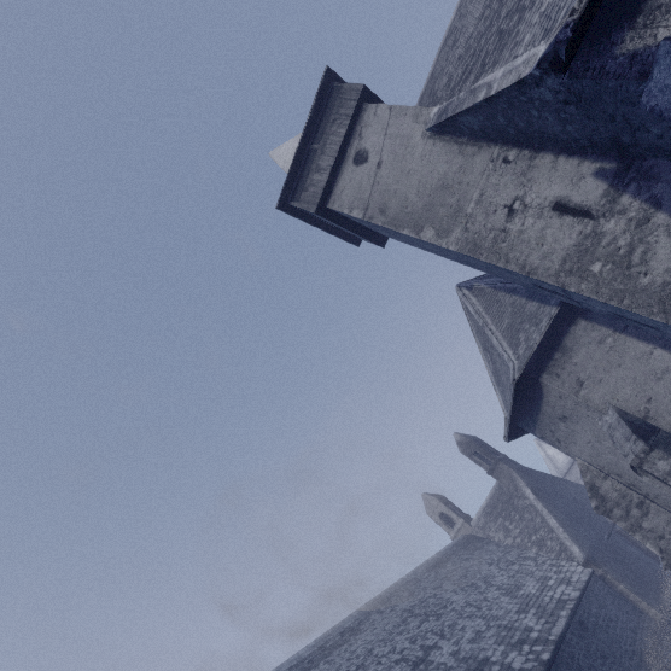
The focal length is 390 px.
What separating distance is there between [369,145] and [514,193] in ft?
15.3

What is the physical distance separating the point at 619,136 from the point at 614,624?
17.7 m

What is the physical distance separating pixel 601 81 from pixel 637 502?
37.6 ft

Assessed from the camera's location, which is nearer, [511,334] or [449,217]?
[449,217]

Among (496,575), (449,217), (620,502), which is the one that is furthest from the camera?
(496,575)

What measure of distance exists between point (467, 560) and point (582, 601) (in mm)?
7426

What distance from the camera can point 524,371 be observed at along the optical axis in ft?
38.6

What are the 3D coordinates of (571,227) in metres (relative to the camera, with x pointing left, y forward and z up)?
(-4.50, 7.65, 2.05)

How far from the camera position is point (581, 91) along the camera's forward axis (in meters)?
5.85

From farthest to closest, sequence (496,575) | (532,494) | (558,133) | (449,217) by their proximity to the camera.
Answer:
(532,494)
(496,575)
(449,217)
(558,133)

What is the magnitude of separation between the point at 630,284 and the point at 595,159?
2.46 m

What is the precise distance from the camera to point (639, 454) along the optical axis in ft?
30.1

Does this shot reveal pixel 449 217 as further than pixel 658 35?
Yes

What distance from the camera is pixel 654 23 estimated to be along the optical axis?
5126 millimetres

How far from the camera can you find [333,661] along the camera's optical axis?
567 inches

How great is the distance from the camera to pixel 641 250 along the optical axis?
22.7 ft

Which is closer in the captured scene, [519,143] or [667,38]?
[667,38]

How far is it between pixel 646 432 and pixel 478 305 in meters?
6.41

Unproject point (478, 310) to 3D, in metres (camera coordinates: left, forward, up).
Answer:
(-5.20, 14.32, 0.87)

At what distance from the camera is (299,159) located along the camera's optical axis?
12767 mm

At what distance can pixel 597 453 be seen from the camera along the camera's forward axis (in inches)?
462

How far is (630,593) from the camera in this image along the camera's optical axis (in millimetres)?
16706

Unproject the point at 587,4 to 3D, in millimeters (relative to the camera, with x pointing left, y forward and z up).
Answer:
(-3065, 5022, 4030)
